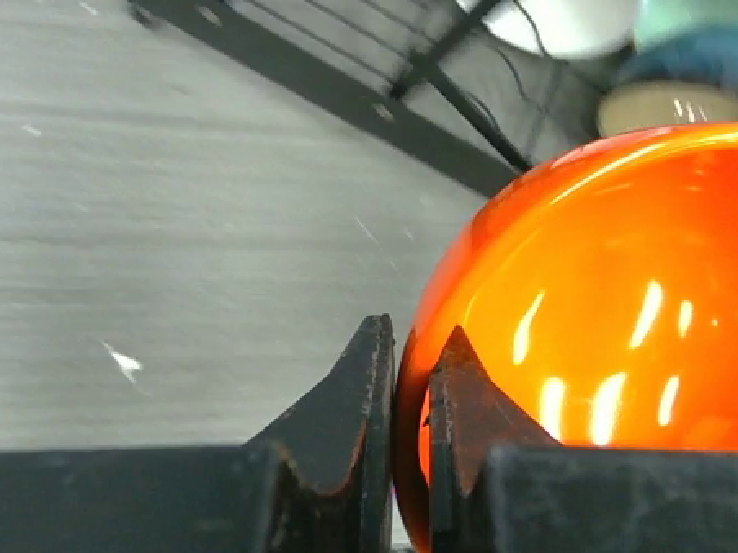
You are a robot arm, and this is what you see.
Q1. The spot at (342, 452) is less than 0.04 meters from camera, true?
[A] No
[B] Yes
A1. [A]

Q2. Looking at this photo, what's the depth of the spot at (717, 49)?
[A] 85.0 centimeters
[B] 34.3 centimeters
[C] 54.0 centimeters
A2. [B]

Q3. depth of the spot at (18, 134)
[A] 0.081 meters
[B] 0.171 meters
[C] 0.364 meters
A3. [C]

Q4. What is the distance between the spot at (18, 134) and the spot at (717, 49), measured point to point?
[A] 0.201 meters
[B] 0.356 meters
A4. [B]

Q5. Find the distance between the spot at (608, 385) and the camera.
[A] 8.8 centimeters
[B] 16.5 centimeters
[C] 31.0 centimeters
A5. [B]

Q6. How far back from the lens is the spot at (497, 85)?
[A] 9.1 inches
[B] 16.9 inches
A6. [B]

